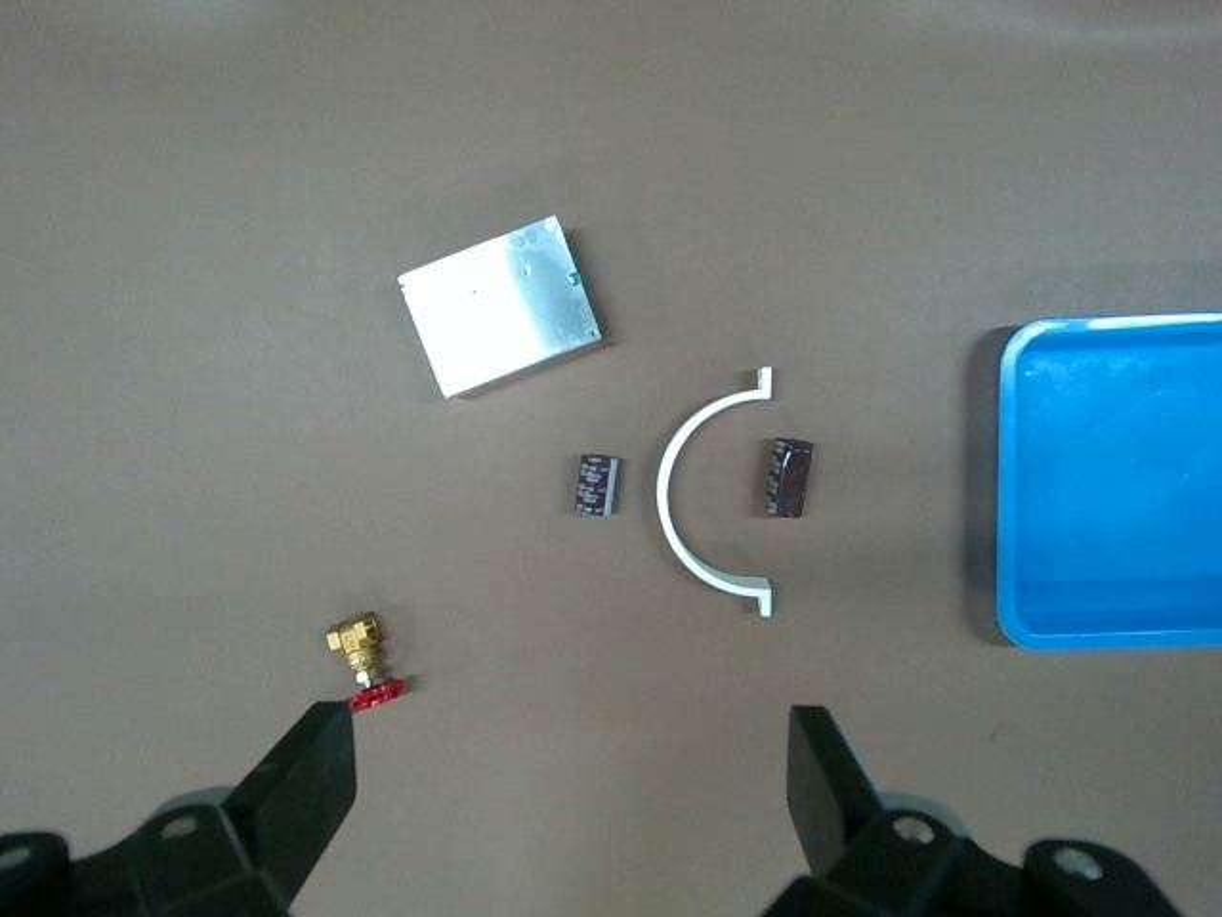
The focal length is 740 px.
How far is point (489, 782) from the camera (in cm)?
64.3
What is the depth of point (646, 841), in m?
0.646
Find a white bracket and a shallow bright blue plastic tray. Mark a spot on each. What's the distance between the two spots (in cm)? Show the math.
White bracket: pixel (753, 587), depth ≈ 59.8 cm
Shallow bright blue plastic tray: pixel (1110, 411), depth ≈ 59.9 cm
Offset in the image plane ≈ 32.5 cm
Depth offset = 59.9 − 59.8 = 0.1 cm
Total distance = √(offset in the image plane² + depth offset²) = √(32.5² + 0.1²) = 32.5 cm
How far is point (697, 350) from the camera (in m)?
0.602
